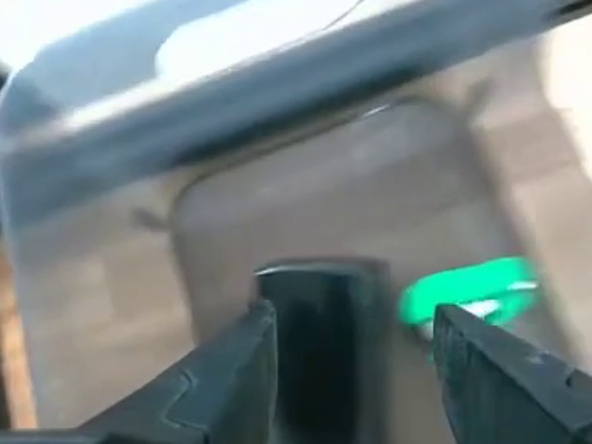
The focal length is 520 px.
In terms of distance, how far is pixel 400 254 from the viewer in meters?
0.18

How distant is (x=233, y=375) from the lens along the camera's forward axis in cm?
7.3

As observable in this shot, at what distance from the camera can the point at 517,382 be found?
0.229 feet

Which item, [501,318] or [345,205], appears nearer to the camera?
[501,318]

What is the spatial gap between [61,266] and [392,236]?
13.0cm

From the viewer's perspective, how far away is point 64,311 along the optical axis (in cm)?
20.3

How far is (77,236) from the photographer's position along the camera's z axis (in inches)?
8.29

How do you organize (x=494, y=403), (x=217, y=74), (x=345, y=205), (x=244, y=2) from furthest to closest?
(x=345, y=205) > (x=217, y=74) > (x=244, y=2) > (x=494, y=403)

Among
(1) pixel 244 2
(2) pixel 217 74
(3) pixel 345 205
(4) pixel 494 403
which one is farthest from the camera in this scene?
(3) pixel 345 205

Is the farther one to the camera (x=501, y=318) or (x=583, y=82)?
(x=583, y=82)

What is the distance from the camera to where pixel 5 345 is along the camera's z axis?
204 millimetres

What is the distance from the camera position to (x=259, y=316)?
0.10 m

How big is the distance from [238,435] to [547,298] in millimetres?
135

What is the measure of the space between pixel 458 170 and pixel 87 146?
13.3 centimetres

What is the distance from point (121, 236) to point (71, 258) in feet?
0.07

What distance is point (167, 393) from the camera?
0.07 meters

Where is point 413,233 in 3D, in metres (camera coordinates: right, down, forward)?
(0.042, 0.004, 0.185)

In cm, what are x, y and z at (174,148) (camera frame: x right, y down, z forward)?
(-4.6, -2.8, 19.7)

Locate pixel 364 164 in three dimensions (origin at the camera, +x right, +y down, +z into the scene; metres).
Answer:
(0.026, -0.022, 0.196)

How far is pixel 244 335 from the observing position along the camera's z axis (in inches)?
3.46

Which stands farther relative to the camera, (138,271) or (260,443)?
(138,271)

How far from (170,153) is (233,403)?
0.473ft

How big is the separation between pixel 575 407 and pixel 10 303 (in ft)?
0.68
